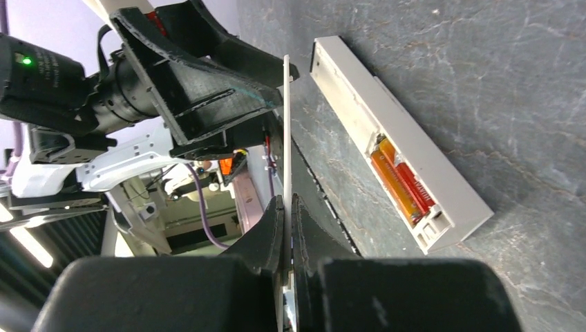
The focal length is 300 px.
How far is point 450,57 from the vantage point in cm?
12.9

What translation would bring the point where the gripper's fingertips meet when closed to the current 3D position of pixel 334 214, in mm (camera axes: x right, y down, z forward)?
(45, 32, 157)

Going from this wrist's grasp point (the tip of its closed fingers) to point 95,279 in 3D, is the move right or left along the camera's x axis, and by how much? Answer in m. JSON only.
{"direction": "left", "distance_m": 0.020}

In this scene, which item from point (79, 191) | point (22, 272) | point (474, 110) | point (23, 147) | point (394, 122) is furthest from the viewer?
point (22, 272)

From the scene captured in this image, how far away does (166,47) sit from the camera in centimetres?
20.6

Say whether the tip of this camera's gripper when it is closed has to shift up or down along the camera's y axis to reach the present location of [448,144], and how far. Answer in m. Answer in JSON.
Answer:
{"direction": "up", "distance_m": 0.028}

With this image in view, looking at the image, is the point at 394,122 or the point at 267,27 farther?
the point at 267,27

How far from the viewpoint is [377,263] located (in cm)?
3.3

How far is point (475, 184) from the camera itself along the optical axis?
0.130 meters

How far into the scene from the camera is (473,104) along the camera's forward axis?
0.123 meters

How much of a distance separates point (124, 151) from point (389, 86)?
43.2cm

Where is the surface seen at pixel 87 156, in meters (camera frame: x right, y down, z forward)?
(-0.221, -0.011, 0.321)

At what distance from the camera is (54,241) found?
10.850 ft

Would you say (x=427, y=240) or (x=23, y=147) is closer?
(x=427, y=240)

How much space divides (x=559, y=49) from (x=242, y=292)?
11.5 cm

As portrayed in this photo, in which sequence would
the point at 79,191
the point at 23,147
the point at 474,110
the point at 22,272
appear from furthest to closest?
the point at 22,272 > the point at 79,191 > the point at 23,147 > the point at 474,110

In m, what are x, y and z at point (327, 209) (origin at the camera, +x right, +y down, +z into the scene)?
(0.039, 0.047, 0.321)

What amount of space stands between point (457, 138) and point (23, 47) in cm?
29.2

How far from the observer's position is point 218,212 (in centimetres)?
490.7

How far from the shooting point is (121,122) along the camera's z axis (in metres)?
0.283

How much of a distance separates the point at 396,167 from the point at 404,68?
5.5 cm

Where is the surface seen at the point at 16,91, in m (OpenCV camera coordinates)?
(-0.195, -0.053, 0.210)

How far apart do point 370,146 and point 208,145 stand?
32.6 centimetres

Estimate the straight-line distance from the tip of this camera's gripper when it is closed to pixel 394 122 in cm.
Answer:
6.8

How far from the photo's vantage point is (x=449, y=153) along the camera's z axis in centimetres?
14.1

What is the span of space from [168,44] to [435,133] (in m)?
0.183
